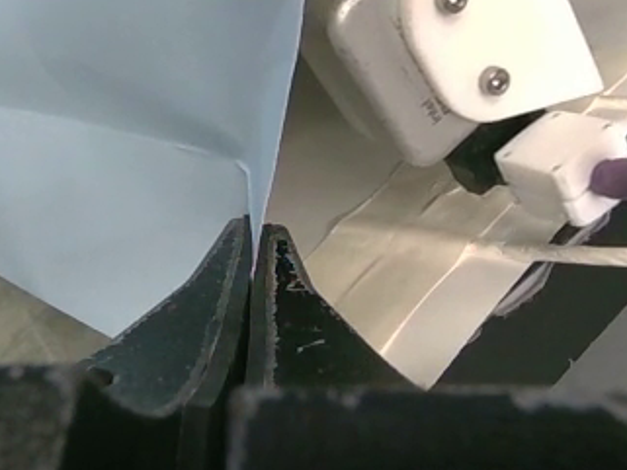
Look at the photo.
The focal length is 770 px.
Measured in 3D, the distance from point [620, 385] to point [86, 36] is 16.3 inches.
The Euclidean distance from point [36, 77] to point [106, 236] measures 1.7 inches.
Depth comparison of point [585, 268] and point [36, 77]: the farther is point [585, 268].
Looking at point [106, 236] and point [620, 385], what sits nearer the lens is point [106, 236].
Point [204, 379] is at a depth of 3.0 inches.
